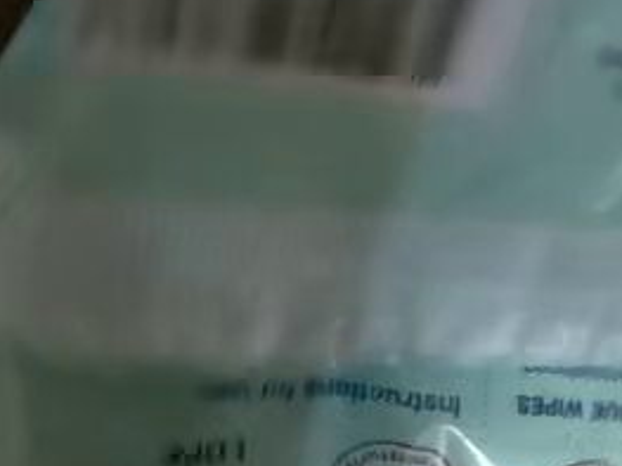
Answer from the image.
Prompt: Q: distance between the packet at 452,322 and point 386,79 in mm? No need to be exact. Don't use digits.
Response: twenty-two millimetres

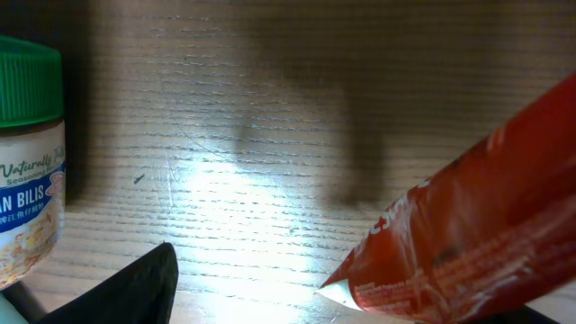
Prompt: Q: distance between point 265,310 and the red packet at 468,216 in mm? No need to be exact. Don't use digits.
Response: one hundred thirty-five millimetres

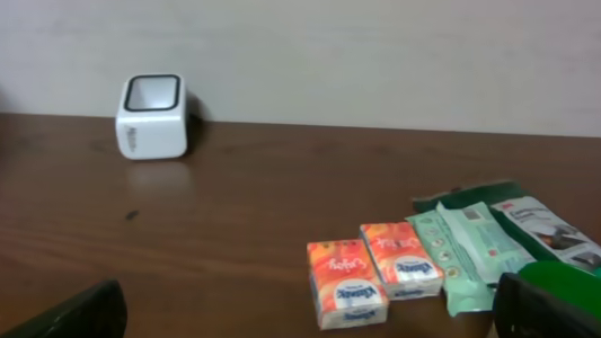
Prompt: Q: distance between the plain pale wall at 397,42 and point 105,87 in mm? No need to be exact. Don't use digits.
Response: four hundred eighty-two millimetres

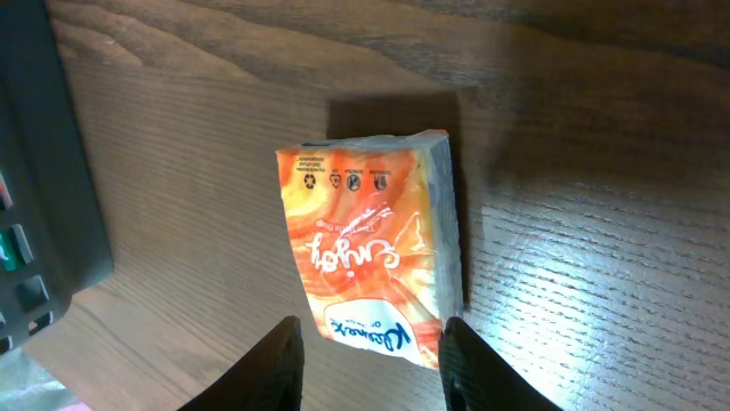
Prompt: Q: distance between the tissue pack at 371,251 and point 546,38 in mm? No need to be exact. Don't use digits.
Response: seventy-four millimetres

